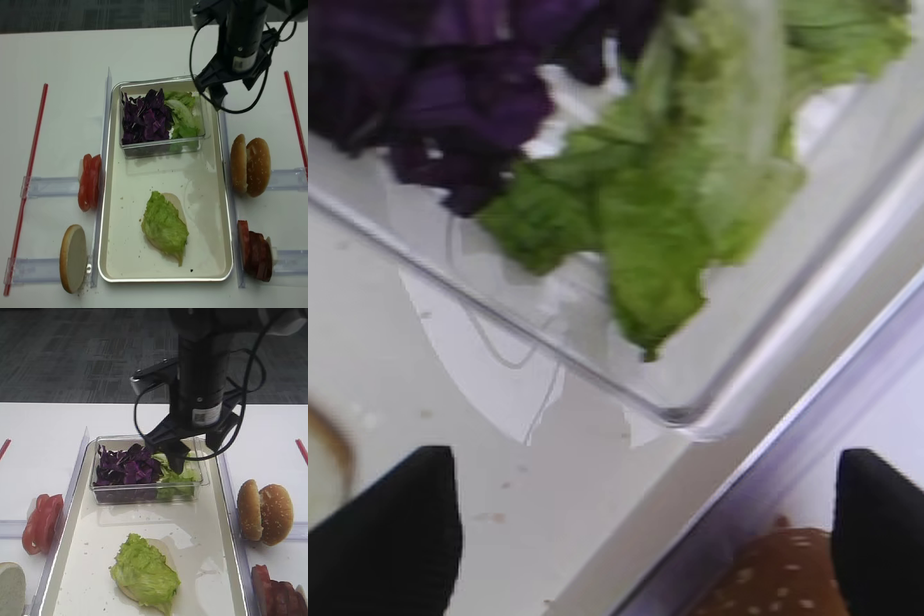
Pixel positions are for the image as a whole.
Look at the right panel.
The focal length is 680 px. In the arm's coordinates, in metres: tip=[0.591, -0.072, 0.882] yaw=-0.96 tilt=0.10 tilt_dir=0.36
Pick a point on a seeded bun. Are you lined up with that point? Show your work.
Seeded bun: pixel (755, 612)
Where the gripper would land: (639, 360)
Error right in the picture ≈ 0.032 m
Error up in the picture ≈ -0.066 m
Picture right, in the arm's axes = (cos(yaw), sin(yaw)) = (cos(-0.96), sin(-0.96)) = (0.574, -0.819)
Picture up, in the arm's axes = (-sin(yaw), cos(yaw)) = (0.819, 0.574)
Move = error right × picture right + error up × picture up = 0.032 × (0.574, -0.819) + (-0.066) × (0.819, 0.574) = (-0.036, -0.064) m
Goal = tip + move = (0.591, -0.072) + (-0.036, -0.064) = (0.555, -0.136) m
Distance to move = √((-0.036)² + (-0.064)²) = 0.073 m
Lined up (within 0.02 m)? 0.073 ≥ 0.02, so no
